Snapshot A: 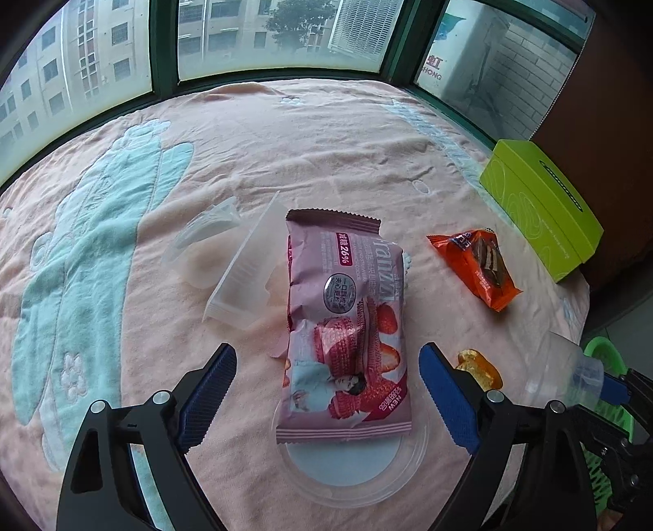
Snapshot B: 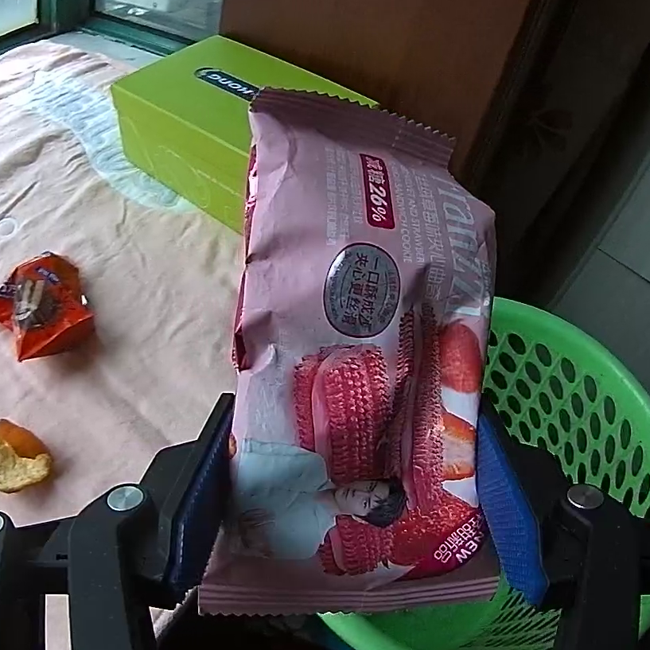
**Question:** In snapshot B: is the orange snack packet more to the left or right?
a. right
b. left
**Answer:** b

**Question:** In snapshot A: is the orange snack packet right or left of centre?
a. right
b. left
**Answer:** a

